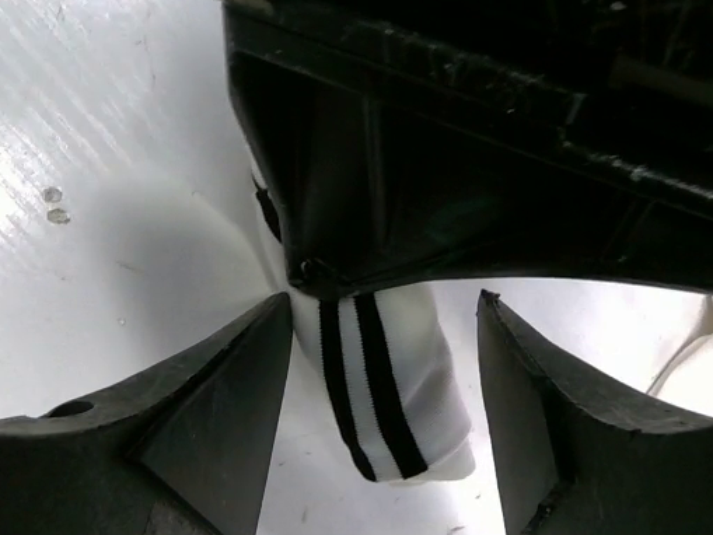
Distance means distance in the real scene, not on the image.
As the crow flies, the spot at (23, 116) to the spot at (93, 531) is 106 millimetres.
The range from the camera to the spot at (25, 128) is 133 millimetres.
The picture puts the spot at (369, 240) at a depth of 111 millimetres.
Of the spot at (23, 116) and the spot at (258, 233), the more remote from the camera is the spot at (258, 233).
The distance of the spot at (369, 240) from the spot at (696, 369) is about 187 millimetres.
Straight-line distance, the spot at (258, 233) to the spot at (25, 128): 60 millimetres.
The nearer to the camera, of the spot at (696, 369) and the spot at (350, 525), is the spot at (350, 525).
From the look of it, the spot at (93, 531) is 65 millimetres from the camera.
